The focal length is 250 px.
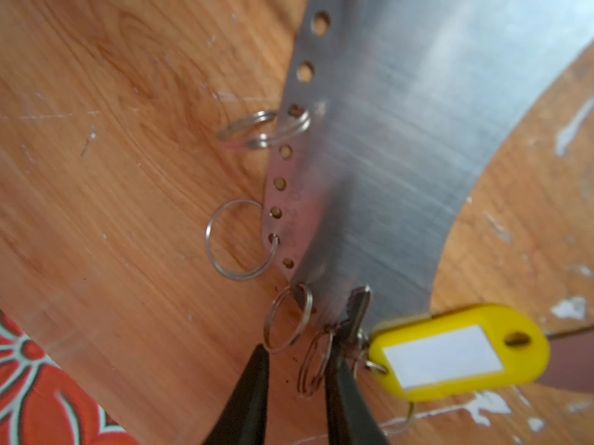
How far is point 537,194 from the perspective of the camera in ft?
0.18

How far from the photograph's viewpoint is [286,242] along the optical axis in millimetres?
87

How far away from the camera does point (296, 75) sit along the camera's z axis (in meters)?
0.06

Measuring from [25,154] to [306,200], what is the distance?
0.15 m

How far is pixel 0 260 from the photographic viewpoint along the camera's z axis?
0.20 meters

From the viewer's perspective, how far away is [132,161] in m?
0.10

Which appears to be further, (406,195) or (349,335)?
(349,335)

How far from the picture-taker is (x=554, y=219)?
5.7cm

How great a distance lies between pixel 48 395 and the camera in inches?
11.13

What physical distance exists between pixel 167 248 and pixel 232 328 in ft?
0.15

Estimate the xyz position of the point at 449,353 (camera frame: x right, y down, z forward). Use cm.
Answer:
(4.7, 3.8, 7.9)

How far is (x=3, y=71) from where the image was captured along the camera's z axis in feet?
0.33

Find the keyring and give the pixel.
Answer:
(276, 139)

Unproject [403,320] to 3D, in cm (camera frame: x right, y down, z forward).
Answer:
(3.5, 3.0, 8.4)

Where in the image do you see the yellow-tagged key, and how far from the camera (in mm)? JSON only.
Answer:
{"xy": [453, 354], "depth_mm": 78}

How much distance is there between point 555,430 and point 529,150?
89 millimetres

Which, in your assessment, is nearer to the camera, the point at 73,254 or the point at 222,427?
the point at 222,427

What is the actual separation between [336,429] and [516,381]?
2.16 inches

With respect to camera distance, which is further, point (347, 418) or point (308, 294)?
point (308, 294)
